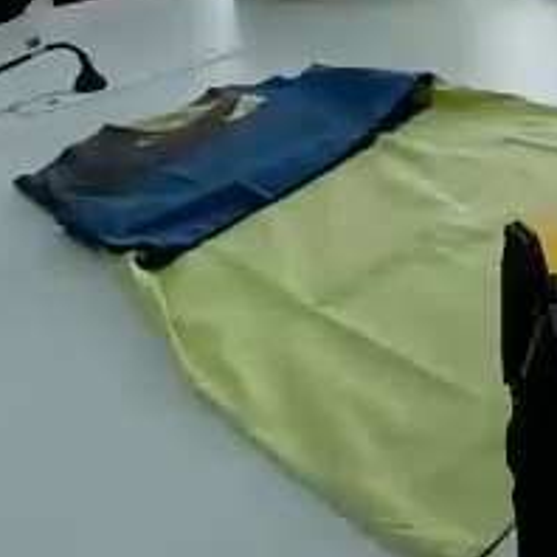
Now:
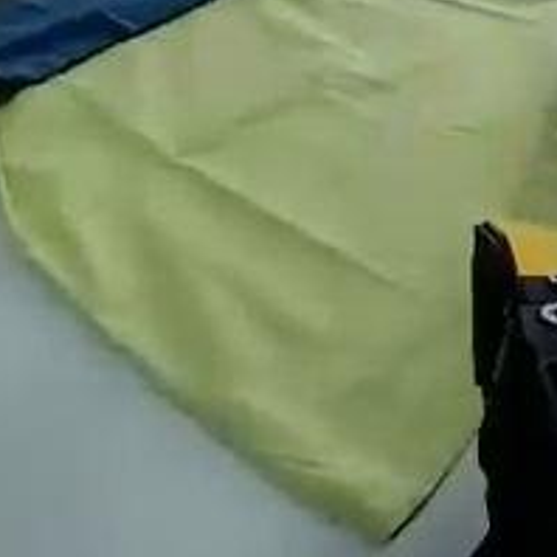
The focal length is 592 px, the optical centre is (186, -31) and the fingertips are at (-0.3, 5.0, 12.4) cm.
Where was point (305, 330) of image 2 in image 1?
[409, 434]
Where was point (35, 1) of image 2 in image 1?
[181, 172]
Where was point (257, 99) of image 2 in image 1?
[378, 254]
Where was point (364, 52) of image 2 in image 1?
[468, 206]
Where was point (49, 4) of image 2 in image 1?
[194, 175]
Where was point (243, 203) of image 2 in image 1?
[368, 343]
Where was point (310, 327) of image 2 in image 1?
[414, 432]
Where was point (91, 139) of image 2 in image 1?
[242, 294]
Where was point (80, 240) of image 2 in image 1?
[237, 374]
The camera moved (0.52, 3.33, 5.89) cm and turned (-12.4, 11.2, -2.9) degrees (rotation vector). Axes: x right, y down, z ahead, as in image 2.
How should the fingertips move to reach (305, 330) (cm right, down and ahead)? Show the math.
Same point in image 1: (409, 434)
Lens distortion: too large to triangulate
Estimated depth ~ 14.5 cm
Right of the camera ~ 3.4 cm
Down from the camera ~ 10.4 cm
From the fingertips = (right, down, depth) - fingertips = (3.4, 10.4, 14.5) - (-0.3, 5.0, 12.4) = (3.7, 5.4, 2.1) cm
If I closed now, would that point be between the fingertips? no
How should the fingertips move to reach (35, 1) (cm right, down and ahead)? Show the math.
Same point in image 1: (181, 172)
Lens distortion: too large to triangulate
Estimated depth ~ 36.1 cm
Right of the camera ~ -9.4 cm
Down from the camera ~ 2.0 cm
From the fingertips = (right, down, depth) - fingertips = (-9.4, 2.0, 36.1) - (-0.3, 5.0, 12.4) = (-9.1, -3.0, 23.7) cm
If I closed now, would that point be between the fingertips? no
